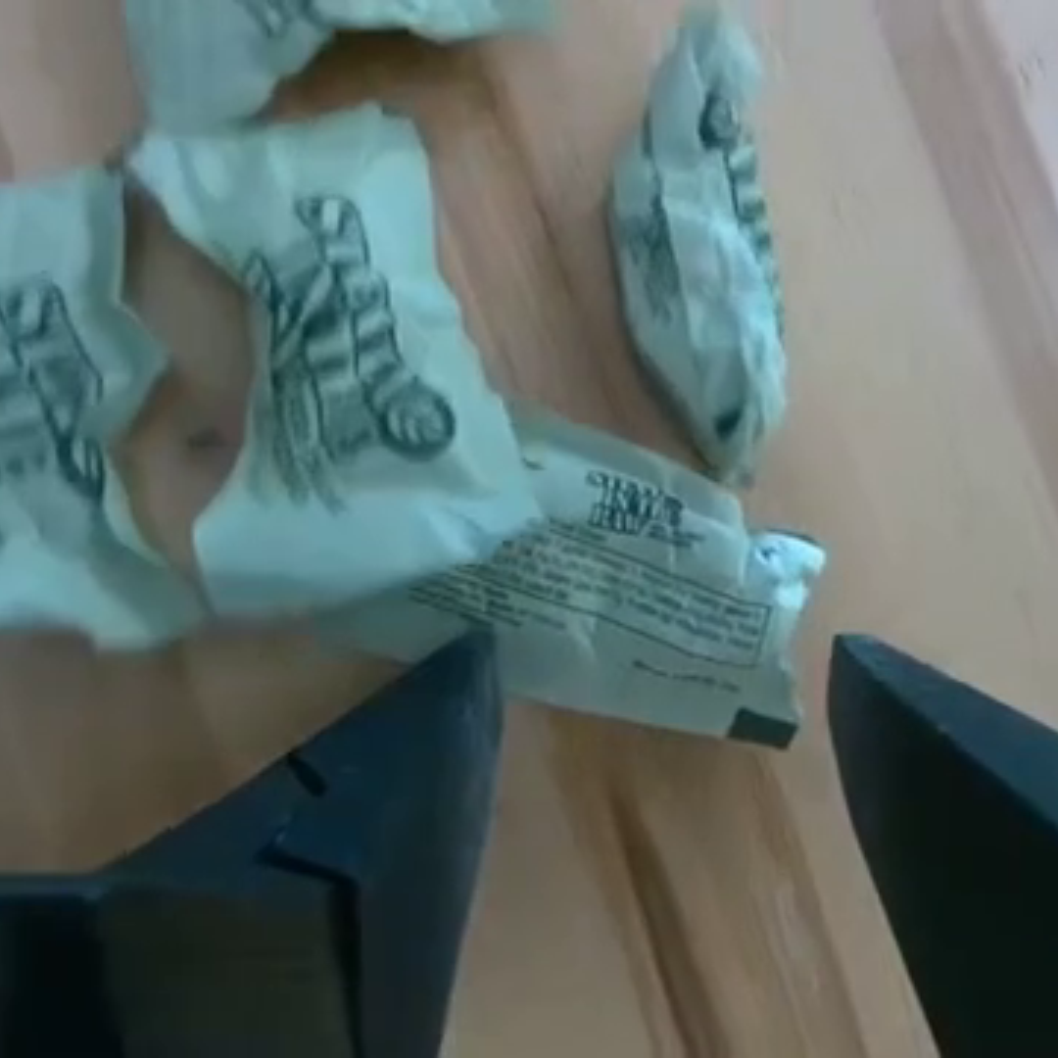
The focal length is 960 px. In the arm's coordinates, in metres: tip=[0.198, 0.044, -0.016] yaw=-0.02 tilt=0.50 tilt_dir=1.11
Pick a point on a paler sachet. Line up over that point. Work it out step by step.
Paler sachet: pixel (633, 601)
Going straight down, the gripper lands at: (684, 686)
Offset right in the image ≈ -0.007 m
Offset up in the image ≈ 0.009 m
Image right, in the arm's axes = (cos(yaw), sin(yaw)) = (cos(-0.02), sin(-0.02)) = (1.000, -0.020)
Image up, in the arm's axes = (-sin(yaw), cos(yaw)) = (0.020, 1.000)
Move = offset right × image right + offset up × image up = -0.007 × (1.000, -0.020) + 0.009 × (0.020, 1.000) = (-0.007, 0.009) m
New position = tip + move = (0.198, 0.044) + (-0.007, 0.009) = (0.191, 0.053) m
Length of the move = √((-0.007)² + 0.009²) = 0.011 m
Lined up to begin with (within 0.02 m)? 0.011 < 0.02, so yes
